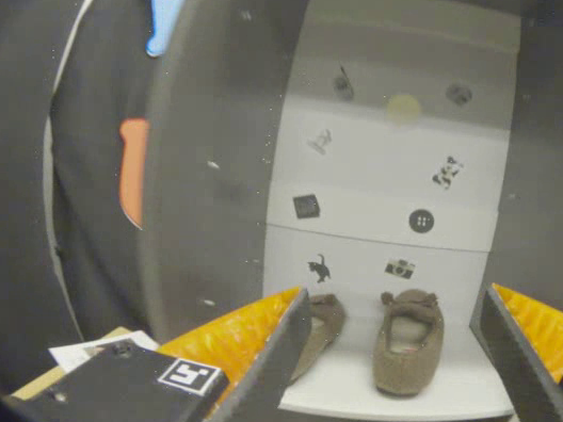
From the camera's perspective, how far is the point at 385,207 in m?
0.477

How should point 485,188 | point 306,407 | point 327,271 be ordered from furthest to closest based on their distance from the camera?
point 327,271 > point 485,188 > point 306,407

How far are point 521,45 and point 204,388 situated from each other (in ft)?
1.884

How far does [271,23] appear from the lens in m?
0.354

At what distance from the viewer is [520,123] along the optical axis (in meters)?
0.373

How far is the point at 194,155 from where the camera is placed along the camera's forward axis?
0.945 feet

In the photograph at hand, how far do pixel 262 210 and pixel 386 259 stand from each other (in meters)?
0.196

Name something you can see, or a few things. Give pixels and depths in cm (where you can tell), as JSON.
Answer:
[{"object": "open dark grey shoe cabinet", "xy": [214, 123], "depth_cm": 30.8}, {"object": "white bottom shelf", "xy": [384, 395]}, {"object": "white paper sheet", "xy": [75, 355]}]

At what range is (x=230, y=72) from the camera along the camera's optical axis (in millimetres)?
309

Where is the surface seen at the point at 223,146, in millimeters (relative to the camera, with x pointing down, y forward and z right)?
(-70, 339, -60)

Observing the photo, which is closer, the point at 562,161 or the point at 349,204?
the point at 562,161

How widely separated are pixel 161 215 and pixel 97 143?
2.272 feet

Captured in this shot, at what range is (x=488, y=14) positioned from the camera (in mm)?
380

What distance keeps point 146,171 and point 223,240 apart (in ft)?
0.512

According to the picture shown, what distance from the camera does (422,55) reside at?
0.424 meters

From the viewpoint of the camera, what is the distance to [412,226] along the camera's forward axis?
0.472 metres

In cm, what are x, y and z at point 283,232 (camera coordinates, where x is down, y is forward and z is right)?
(3.7, 52.2, 0.1)

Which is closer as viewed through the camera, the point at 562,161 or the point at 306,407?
the point at 562,161
